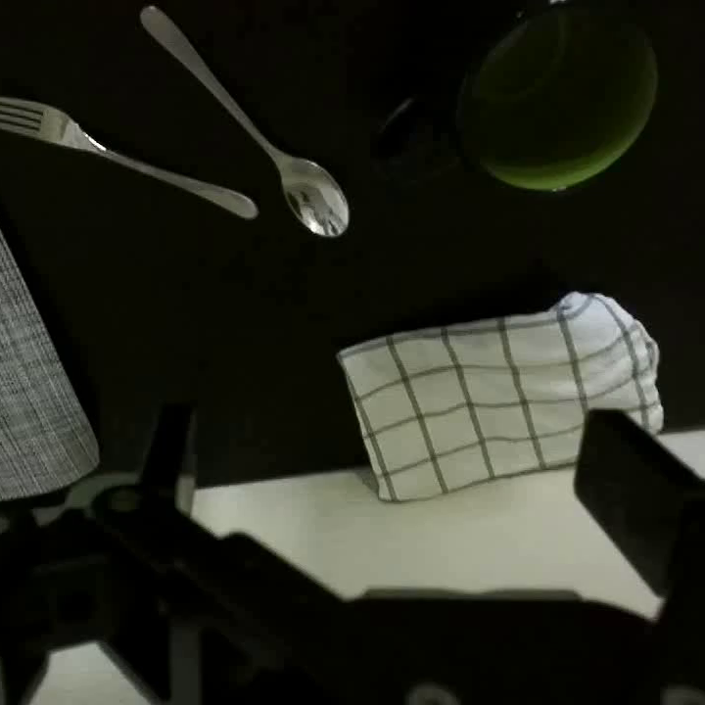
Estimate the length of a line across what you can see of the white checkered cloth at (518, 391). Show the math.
Actual size ~ 21.2 cm
Opposite edges: (361, 428), (658, 359)
Size in pixels = sqrt((658 - 361)**2 + (428 - 359)**2) = 305 px
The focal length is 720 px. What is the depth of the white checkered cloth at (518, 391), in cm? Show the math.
Depth = focal length * actual size / size in pixels = 720 * 21.2 / 305 = 50.0 cm
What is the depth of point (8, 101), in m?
0.430
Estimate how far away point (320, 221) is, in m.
0.458
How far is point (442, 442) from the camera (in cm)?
55.2
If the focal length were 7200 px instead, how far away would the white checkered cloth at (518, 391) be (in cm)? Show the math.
Depth = focal length * actual size / size in pixels = 7200 * 21.2 / 305 = 500.5 cm
